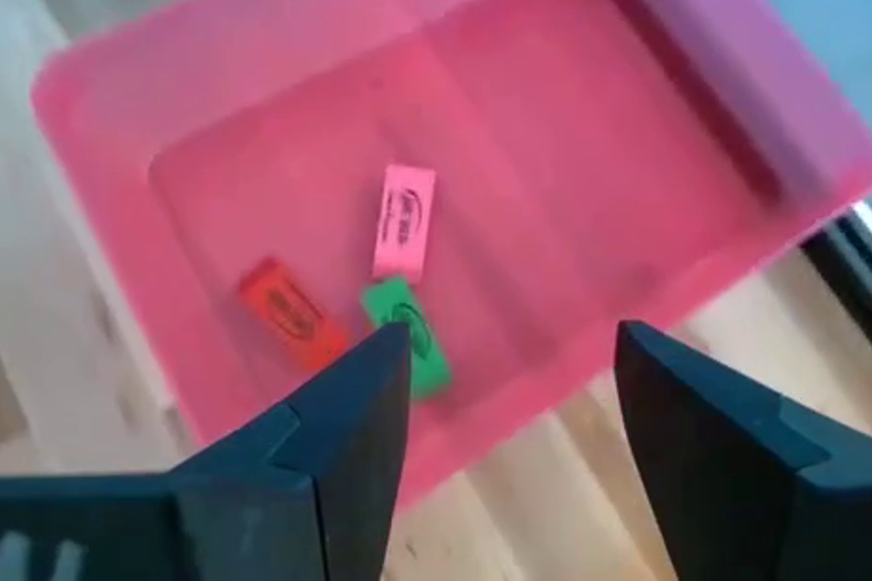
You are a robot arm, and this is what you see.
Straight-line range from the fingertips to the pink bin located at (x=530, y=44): 224 mm.
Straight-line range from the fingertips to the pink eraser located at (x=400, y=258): 153 mm.
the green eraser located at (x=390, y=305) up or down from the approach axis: Down.
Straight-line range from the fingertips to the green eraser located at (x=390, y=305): 148 mm.
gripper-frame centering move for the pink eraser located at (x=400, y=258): Left: 37 mm, down: 41 mm.
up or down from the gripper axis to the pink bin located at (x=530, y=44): Up.
